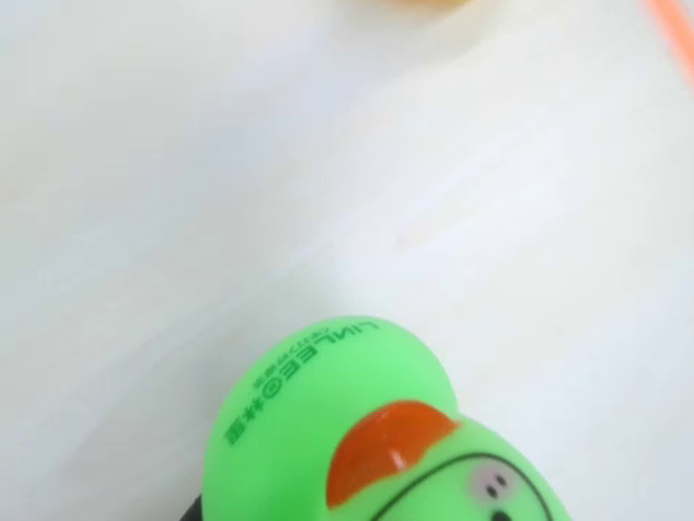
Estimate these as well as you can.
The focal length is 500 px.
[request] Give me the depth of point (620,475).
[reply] Roughly 164 millimetres.
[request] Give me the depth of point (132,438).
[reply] Roughly 138 millimetres.
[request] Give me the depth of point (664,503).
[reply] Roughly 164 millimetres.
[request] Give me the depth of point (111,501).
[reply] Roughly 132 millimetres.
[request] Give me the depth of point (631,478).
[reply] Roughly 164 millimetres.
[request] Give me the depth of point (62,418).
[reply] Roughly 136 millimetres.
